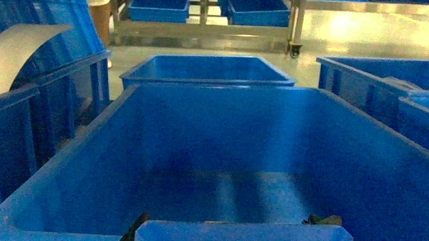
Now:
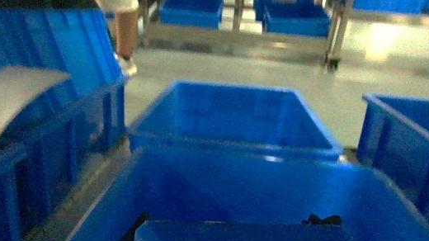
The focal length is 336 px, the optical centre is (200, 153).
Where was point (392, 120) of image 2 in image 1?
[340, 70]
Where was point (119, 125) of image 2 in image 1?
[104, 99]
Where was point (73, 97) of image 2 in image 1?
[68, 60]
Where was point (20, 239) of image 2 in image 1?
[35, 166]
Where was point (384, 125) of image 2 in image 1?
[334, 75]
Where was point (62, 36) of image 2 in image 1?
[54, 8]
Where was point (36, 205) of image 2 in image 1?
[46, 146]
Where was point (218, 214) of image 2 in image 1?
[201, 139]
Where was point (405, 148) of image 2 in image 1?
[351, 89]
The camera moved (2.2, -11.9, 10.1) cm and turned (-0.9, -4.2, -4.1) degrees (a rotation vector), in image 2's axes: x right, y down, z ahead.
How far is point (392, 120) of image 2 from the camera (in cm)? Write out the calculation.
Same point in image 1: (340, 70)
Lens distortion: small
Without the rotation = (340, 70) rotated by (0.9, 4.2, 4.1) degrees = (377, 73)
Disparity in y = 73 - 120 = -47 px
Pixels from centre = 73 - 153 = -80 px
Depth = (focal length × move down - pixels from centre × move ahead) / disparity = (336 × (-11.9) - (-80) × 10.1) / (-47) = (-3998.4 - (-808)) / (-47) = -3190.4 / (-47) = 67.9 cm
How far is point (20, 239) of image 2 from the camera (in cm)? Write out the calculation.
Same point in image 1: (35, 166)
Lens distortion: small
Without the rotation = (35, 166) rotated by (0.9, 4.2, 4.1) degrees = (64, 150)
Disparity in y = 150 - 239 = -89 px
Pixels from centre = 150 - 153 = -3 px
Depth = (focal length × move down - pixels from centre × move ahead) / disparity = (336 × (-11.9) - (-3) × 10.1) / (-89) = (-3998.4 - (-30.3)) / (-89) = -3968.1 / (-89) = 44.6 cm
